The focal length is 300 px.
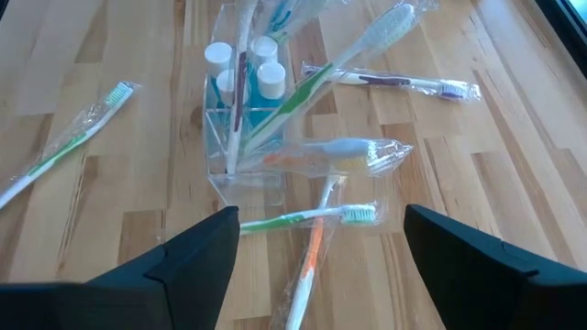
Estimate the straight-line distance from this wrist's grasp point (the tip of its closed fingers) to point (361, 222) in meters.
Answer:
0.172

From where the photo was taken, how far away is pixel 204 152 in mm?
306

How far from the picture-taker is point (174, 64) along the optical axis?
1.151ft

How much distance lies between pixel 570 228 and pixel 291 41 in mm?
359

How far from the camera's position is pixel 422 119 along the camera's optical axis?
1.084 feet

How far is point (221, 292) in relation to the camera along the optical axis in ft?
0.288

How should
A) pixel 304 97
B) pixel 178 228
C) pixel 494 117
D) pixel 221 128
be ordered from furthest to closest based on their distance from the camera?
pixel 494 117, pixel 178 228, pixel 221 128, pixel 304 97

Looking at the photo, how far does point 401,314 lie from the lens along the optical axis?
24.6 centimetres

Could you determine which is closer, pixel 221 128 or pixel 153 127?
pixel 221 128

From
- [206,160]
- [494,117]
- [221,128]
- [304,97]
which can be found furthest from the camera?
[494,117]

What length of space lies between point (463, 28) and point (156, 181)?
1.396 ft

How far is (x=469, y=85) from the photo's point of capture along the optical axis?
35.3 cm

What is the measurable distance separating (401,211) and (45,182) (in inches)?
13.57

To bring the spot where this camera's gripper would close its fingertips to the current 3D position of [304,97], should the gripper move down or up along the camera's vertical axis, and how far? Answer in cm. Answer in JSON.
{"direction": "up", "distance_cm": 6.5}

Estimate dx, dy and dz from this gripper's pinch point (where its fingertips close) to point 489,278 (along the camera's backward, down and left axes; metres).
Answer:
(0.043, 0.007, -0.032)

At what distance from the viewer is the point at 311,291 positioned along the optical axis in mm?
251

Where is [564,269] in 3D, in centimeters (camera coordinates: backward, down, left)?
(-6.1, 2.2, -5.5)

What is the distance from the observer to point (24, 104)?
0.319 metres

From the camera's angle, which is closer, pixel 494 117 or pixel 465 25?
pixel 494 117

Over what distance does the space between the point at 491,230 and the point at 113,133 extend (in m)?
0.392

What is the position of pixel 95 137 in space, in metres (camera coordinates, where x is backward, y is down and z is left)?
(-0.307, -0.029, 0.213)

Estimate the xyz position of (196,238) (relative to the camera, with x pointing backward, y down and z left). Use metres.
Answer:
(-0.077, 0.019, 0.027)

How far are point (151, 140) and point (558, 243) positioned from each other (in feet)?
1.350

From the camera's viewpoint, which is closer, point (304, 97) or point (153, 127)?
point (304, 97)

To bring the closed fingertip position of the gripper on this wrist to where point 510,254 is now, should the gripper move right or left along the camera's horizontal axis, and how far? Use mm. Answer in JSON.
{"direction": "right", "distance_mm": 38}

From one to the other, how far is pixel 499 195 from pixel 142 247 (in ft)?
1.129

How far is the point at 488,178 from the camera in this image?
11.91 inches
